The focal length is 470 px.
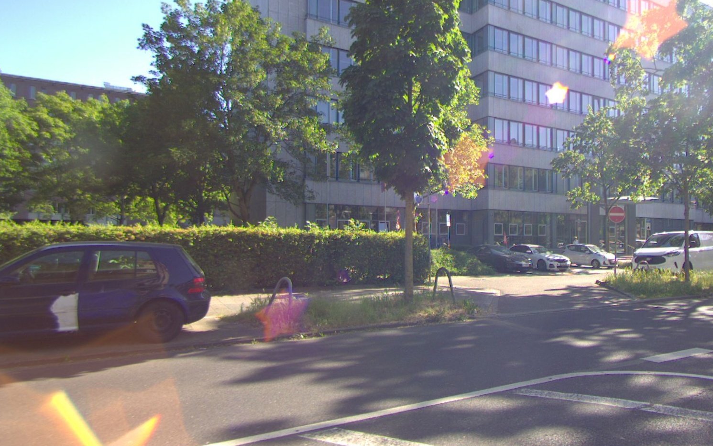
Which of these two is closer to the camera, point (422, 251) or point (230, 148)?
point (422, 251)

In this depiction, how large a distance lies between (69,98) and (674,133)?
53715 mm

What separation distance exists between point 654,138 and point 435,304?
12543mm

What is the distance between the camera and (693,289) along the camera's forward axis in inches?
518

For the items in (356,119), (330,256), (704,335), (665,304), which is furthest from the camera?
(330,256)

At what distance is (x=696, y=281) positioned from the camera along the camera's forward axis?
13985 mm

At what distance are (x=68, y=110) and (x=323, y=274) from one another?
39.8 meters

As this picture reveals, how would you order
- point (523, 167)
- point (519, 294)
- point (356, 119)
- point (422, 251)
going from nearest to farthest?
point (356, 119)
point (519, 294)
point (422, 251)
point (523, 167)

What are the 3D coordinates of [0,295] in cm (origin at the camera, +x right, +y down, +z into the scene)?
(-456, 90, 650)

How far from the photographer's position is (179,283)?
24.2 ft

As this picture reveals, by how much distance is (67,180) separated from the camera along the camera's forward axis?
43359 millimetres

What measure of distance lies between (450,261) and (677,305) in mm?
13033

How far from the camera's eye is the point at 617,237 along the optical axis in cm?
4597

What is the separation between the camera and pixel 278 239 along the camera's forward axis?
12948 millimetres

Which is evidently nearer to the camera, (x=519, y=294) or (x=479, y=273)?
(x=519, y=294)

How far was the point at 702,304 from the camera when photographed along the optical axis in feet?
33.4

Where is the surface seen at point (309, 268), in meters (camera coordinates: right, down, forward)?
(-1.33, 1.24, 13.62)

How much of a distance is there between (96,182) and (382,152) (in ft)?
122

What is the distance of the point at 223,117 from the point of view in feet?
75.4

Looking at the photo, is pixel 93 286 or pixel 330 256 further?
pixel 330 256

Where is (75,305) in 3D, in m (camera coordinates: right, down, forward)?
(-3.82, 1.08, 6.79)

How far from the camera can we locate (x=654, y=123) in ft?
54.4

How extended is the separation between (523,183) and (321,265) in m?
30.7
